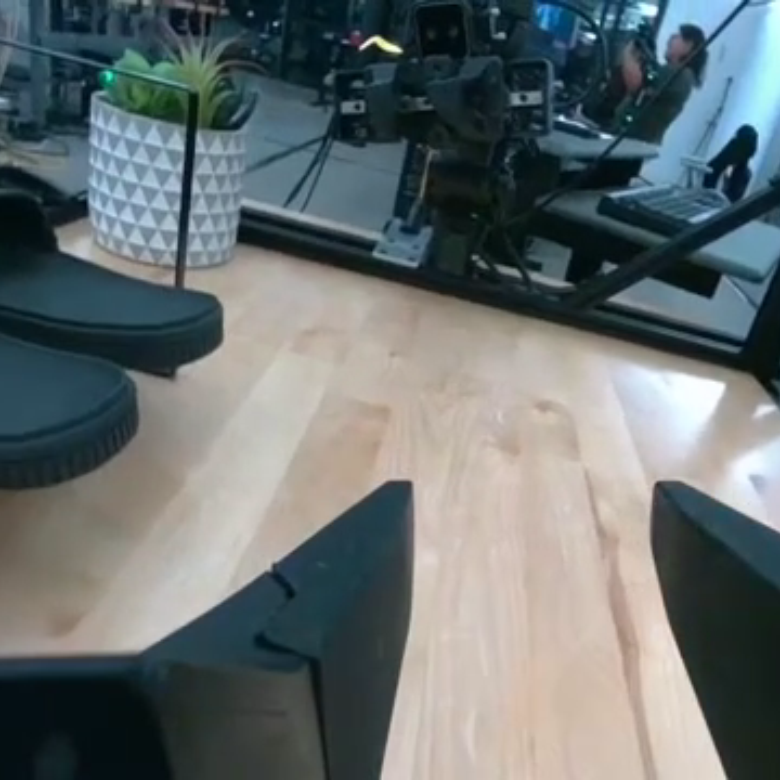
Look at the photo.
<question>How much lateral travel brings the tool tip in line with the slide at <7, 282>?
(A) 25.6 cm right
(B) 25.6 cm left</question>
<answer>B</answer>
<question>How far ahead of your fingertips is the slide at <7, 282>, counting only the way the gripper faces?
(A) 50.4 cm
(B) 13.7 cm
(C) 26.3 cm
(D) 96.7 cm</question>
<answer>C</answer>
